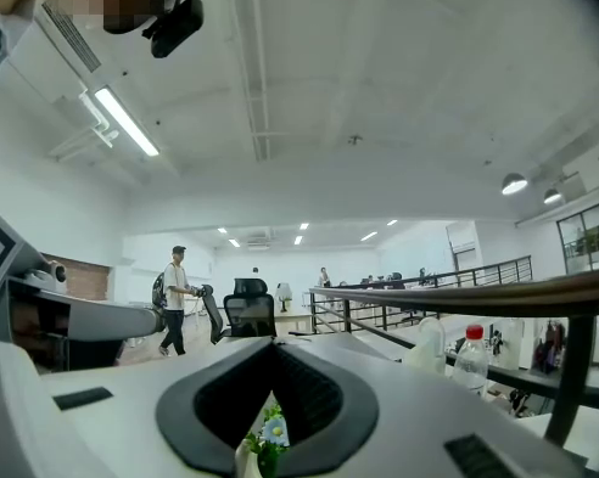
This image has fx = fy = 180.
what depth is the point at [162, 169] at
Roughly is fine. Use a full sentence.
Relative to the camera, the point at [162, 169] sits at a depth of 302 centimetres.
Which one is closer up, the point at [314, 337] or the point at [182, 221]? Use a full sentence.
Weighing the point at [314, 337] against the point at [182, 221] for camera distance, the nearer is the point at [314, 337].
Please report the distance between the lens and the point at [322, 178]. Roughly is fine. Use a full sentence.
Measured from the camera, the point at [322, 178] is 341 centimetres away.
What's farther from the viewpoint: the point at [130, 185] or the point at [332, 229]? Use a full sentence.
In this photo, of the point at [130, 185] and the point at [332, 229], the more distant one is the point at [332, 229].
Where along the depth axis is the point at [396, 200], counting from the camera? Roughly is fine. Use a full sentence.
From the viewpoint of this photo, the point at [396, 200] is 350 centimetres away.
Could you tell me how far apart the point at [332, 229] and the point at [182, 221] really are? Roughly is fine. Use a full sentence.
A string stretched from the point at [332, 229] to the point at [182, 221] would measure 375 centimetres.
